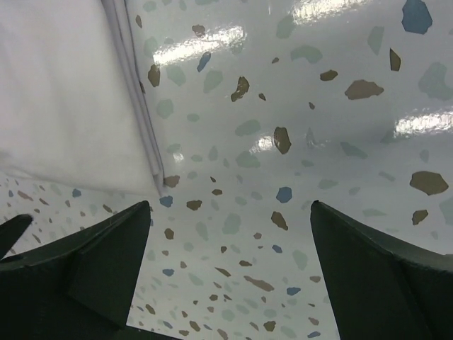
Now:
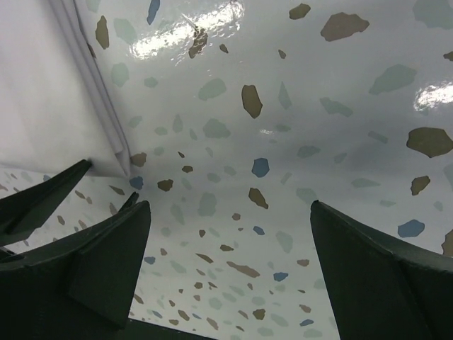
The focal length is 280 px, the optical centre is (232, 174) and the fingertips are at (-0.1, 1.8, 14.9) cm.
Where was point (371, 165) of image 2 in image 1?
[380, 198]
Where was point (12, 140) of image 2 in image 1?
[54, 155]
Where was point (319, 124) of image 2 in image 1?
[338, 162]
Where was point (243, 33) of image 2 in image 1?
[280, 86]
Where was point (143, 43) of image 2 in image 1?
[191, 86]
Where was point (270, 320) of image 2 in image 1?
[279, 332]
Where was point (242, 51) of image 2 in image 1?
[278, 100]
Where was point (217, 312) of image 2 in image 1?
[229, 323]
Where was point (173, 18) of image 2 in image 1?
[221, 68]
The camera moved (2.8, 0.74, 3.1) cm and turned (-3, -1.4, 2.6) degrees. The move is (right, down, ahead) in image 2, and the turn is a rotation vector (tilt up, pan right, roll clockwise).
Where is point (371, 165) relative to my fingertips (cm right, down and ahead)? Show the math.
Match in image 1: (380, 198)
Lens distortion: small
With the camera's turn undone = (380, 198) rotated by (3, 1.4, -2.6) degrees = (389, 177)
Shift in x = 389 - 371 = 18 px
Pixels from centre = 389 - 232 = 157 px
Depth = (focal length · move right - pixels from centre · move ahead) / shift = (280 · 2.8 - 157 · 3.1) / 18 = (784 - 486.7) / 18 = 297.3 / 18 = 16.5 cm
Right of the camera = (x - centre x) · depth / focal length = (371 - 232) · 16.5 / 280 = 8.2 cm
Down from the camera = (y - centre y) · depth / focal length = (165 - 174) · 16.5 / 280 = -0.5 cm
From the fingertips = (right, down, depth) - fingertips = (8.2, -0.5, 16.5) - (-0.1, 1.8, 14.9) = (8.3, -2.3, 1.6) cm
Between the fingers? no
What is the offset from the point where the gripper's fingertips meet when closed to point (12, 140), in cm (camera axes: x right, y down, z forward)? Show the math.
Match in image 1: (54, 155)
Lens distortion: small
With the camera's turn undone = (54, 155) rotated by (3, 1.4, -2.6) degrees = (62, 148)
Shift in x = 62 - 12 = 50 px
Pixels from centre = 62 - 232 = -170 px
Depth = (focal length · move right - pixels from centre · move ahead) / shift = (280 · 2.8 - (-170) · 3.1) / 50 = (784 - (-527)) / 50 = 1311 / 50 = 26.2 cm
Right of the camera ≈ -20.9 cm
Down from the camera ≈ -3.2 cm
From the fingertips = (right, down, depth) - fingertips = (-20.9, -3.2, 26.2) - (-0.1, 1.8, 14.9) = (-20.8, -5.0, 11.3) cm
Between the fingers? no
